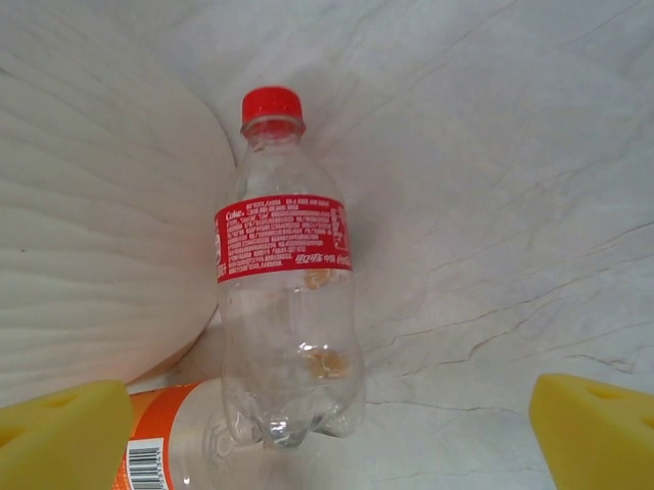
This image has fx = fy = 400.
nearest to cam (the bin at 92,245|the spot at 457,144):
the bin at 92,245
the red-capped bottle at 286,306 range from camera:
165 millimetres
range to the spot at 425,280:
188 millimetres
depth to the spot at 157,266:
188 millimetres
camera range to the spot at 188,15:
286 millimetres
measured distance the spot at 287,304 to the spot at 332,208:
45 millimetres
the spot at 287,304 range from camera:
165 millimetres
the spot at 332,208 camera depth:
173 millimetres
